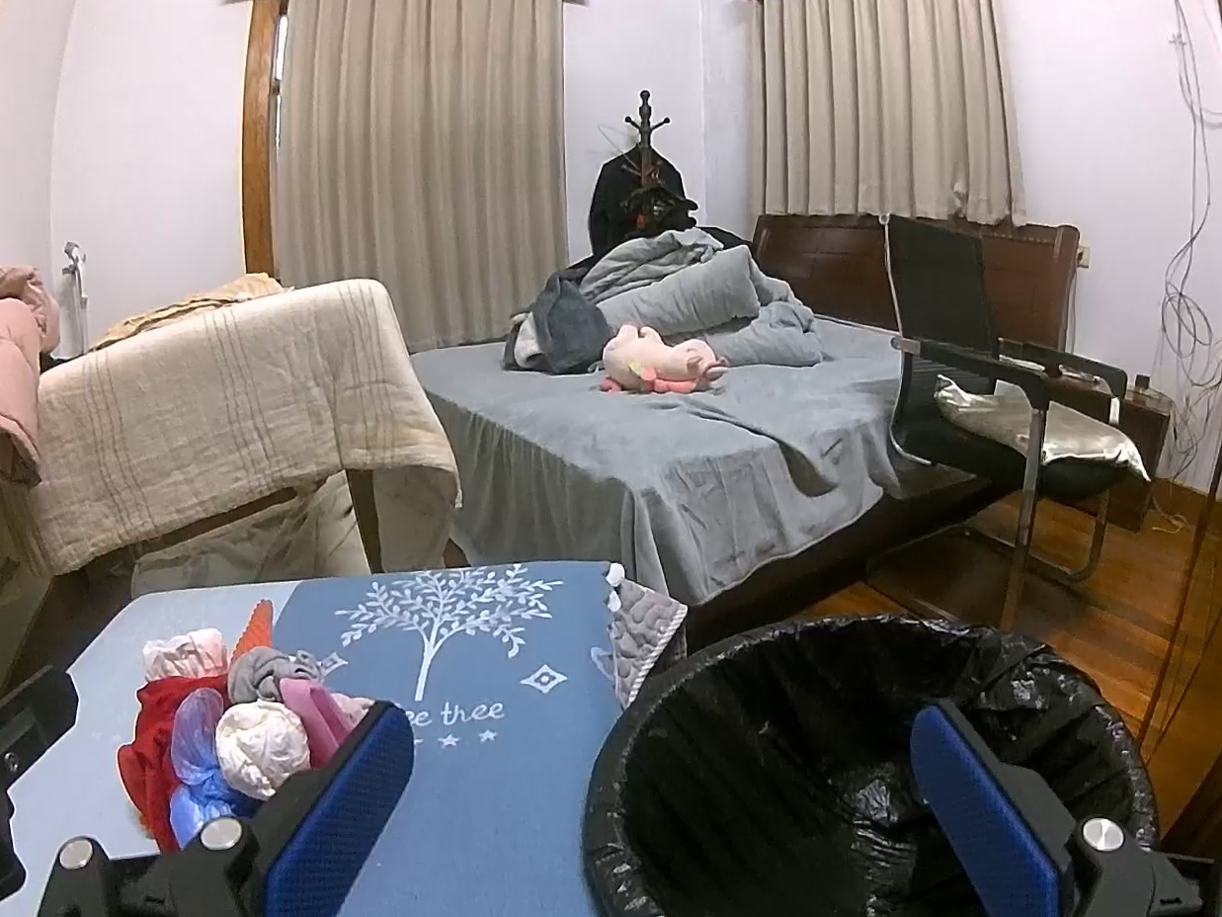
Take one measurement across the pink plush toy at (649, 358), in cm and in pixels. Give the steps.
Actual size ≈ 28.7 cm
Edges: (602, 357), (722, 361)
Apparent size = √((722 − 602)² + (361 − 357)²) = 120 px
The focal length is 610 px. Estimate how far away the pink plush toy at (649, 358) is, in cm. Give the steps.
Distance from the camera = focal length × actual size / apparent size = 610 × 28.7 / 120 = 145.9 cm
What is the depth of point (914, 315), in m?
1.233
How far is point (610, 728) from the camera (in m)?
0.398
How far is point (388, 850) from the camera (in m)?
0.284
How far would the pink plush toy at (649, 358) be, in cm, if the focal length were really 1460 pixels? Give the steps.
Distance from the camera = focal length × actual size / apparent size = 1460 × 28.7 / 120 = 349.2 cm
